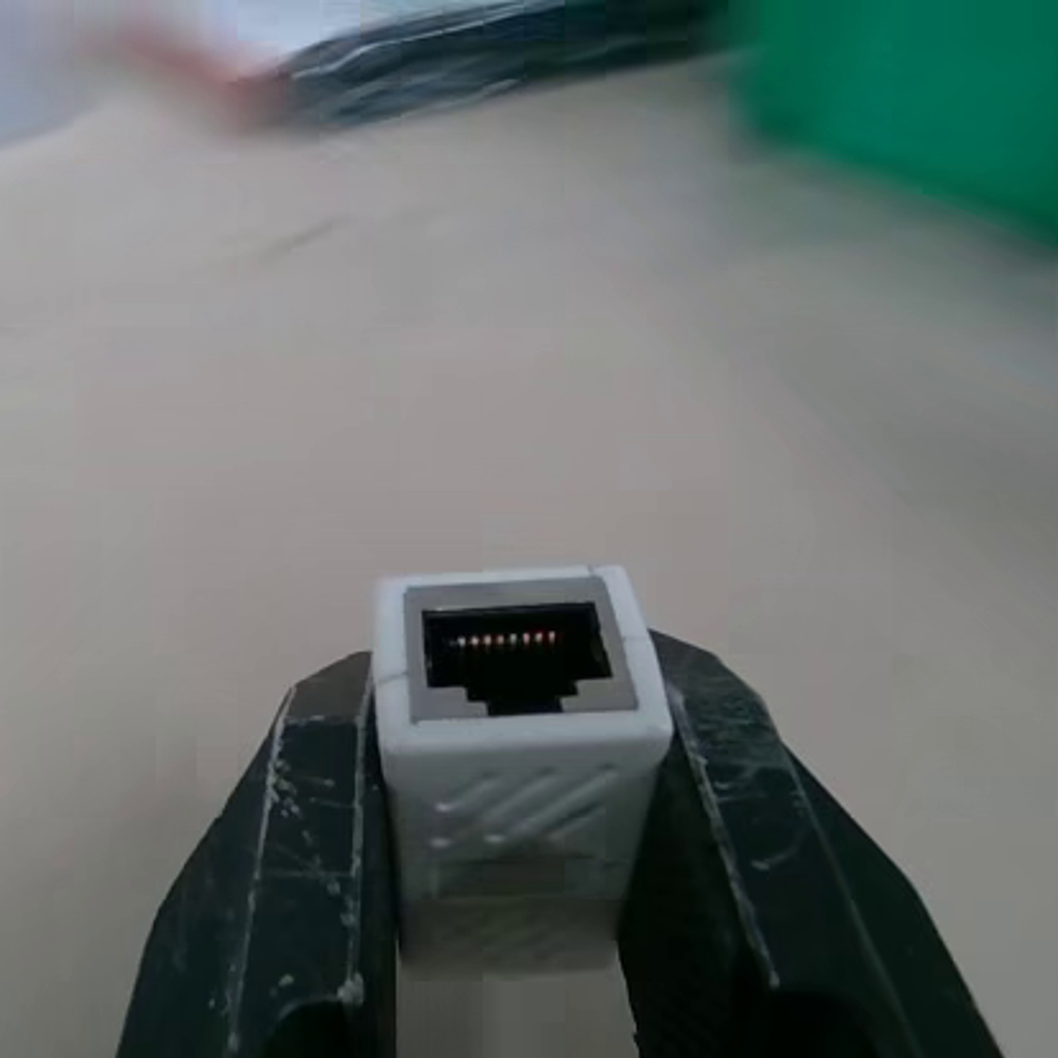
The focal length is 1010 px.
### To grasp the white coupler, what opening width is needed?
0.8in

### What's the range from the camera to the white coupler?
2.7in

### how long the white coupler is?
1.3in

